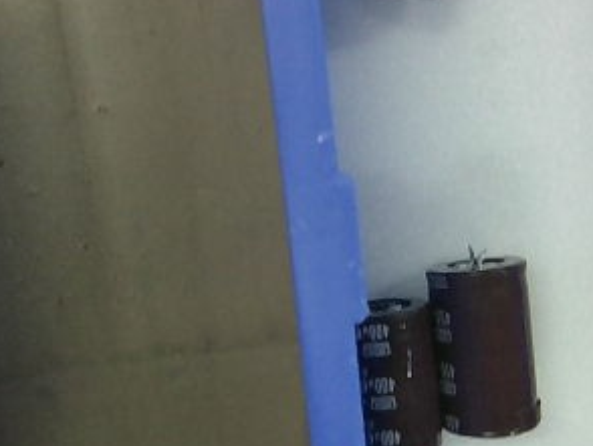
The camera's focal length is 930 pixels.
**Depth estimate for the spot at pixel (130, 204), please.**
32.2 centimeters.

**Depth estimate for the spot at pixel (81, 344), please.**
32.5 centimeters.

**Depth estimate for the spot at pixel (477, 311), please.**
29.0 centimeters.

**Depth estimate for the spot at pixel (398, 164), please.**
31.4 centimeters.

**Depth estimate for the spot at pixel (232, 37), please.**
31.9 centimeters.

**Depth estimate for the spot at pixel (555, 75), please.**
31.4 centimeters.

